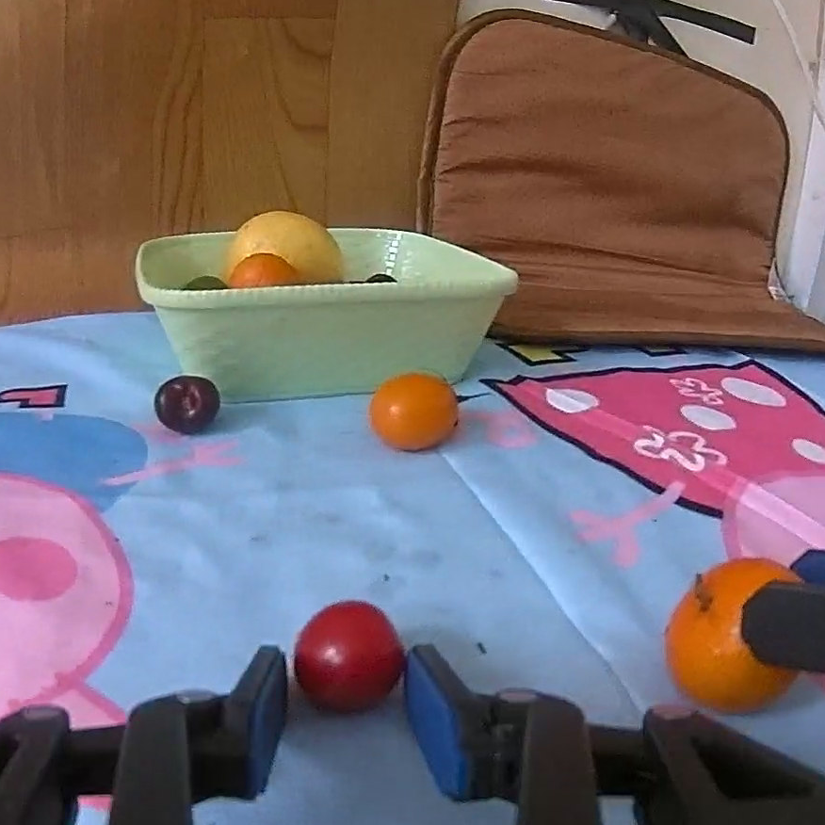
How wide is the dark plum, for grasping purposes? A rough figure will do. Answer: 1 inch.
Say the depth of the tablecloth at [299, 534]. A rough figure will do. Answer: 9 inches.
In this image, is the small orange at [414, 412] narrower than 2 inches? Answer: Yes.
Tell me the width of the red fruit at [348, 656] in the real world. A rough figure will do. Answer: 1 inch.
How far off is the small orange at [414, 412] from whoever took this picture? A rough figure will do. Answer: 10 inches.
Who's farther from the camera here, the big orange at [728, 638] or the dark plum? Answer: The dark plum.
Which is further off, the red fruit at [348, 656] or the yellow fruit at [285, 244]? Answer: The yellow fruit.
